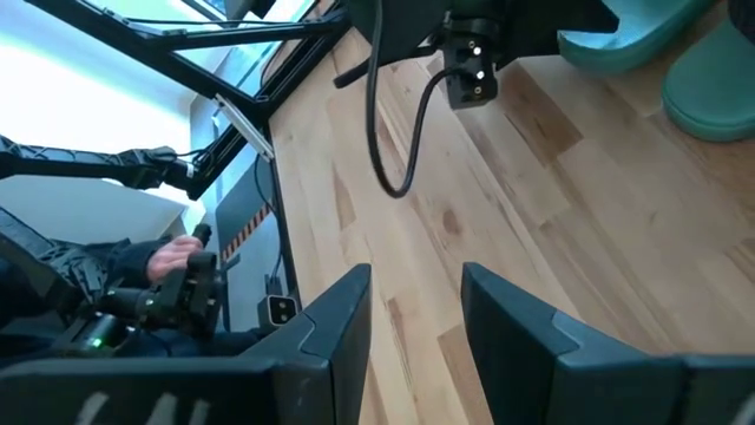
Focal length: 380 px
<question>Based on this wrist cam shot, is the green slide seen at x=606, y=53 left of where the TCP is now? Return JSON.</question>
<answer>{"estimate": false}</answer>
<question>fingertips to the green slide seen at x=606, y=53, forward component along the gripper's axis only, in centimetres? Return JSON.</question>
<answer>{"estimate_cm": 25.5}</answer>
